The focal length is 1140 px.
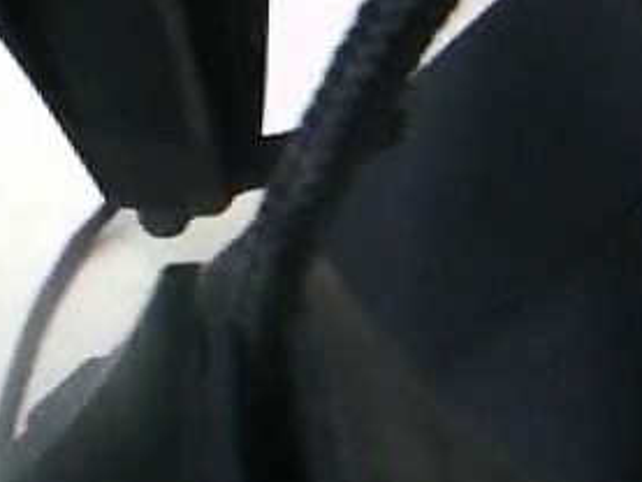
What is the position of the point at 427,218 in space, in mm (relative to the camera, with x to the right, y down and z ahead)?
(23, -5, 253)

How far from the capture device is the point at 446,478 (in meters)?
0.077

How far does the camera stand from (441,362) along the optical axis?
0.241 m

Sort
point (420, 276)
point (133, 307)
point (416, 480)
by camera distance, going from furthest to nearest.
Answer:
point (133, 307) > point (420, 276) > point (416, 480)

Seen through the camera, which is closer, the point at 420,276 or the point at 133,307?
the point at 420,276

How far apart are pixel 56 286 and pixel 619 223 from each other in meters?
0.213

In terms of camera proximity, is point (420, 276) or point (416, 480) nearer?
point (416, 480)

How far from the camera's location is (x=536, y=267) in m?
0.236

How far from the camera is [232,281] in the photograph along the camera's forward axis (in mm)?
110

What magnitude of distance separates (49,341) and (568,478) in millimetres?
206

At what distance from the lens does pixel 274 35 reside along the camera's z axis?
1.200ft

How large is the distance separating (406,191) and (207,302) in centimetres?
15.7

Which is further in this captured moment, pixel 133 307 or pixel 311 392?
pixel 133 307

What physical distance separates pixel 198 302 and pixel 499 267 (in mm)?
144

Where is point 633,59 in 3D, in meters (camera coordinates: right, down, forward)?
(0.065, -0.038, 0.239)

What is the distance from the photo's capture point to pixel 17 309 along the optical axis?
1.277ft

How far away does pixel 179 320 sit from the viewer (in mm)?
101

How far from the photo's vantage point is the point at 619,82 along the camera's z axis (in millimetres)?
239

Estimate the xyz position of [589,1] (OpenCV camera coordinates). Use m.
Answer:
(0.059, -0.052, 0.249)

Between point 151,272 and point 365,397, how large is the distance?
0.279 m

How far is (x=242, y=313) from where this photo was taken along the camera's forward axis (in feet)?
0.337

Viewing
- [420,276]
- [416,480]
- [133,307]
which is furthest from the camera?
[133,307]
